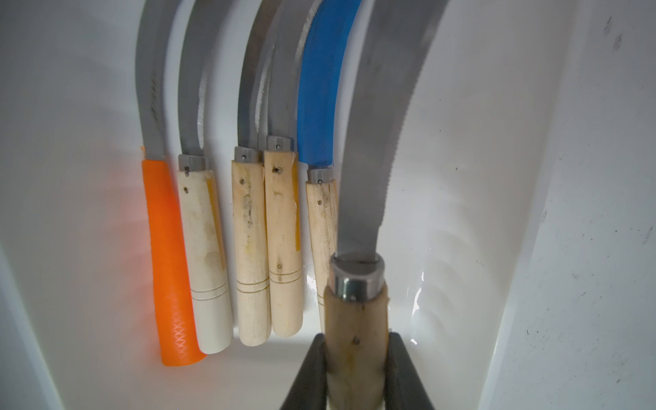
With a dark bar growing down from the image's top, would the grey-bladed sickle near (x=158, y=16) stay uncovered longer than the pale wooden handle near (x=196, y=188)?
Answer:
No
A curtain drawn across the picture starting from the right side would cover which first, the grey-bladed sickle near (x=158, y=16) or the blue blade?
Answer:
The blue blade
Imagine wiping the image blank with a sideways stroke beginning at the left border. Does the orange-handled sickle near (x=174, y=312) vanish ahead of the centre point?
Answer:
Yes
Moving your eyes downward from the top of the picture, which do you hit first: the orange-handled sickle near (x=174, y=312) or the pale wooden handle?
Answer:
The pale wooden handle
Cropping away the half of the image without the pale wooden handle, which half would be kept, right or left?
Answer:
Left
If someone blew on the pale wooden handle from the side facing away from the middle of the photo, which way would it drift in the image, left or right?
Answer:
Right
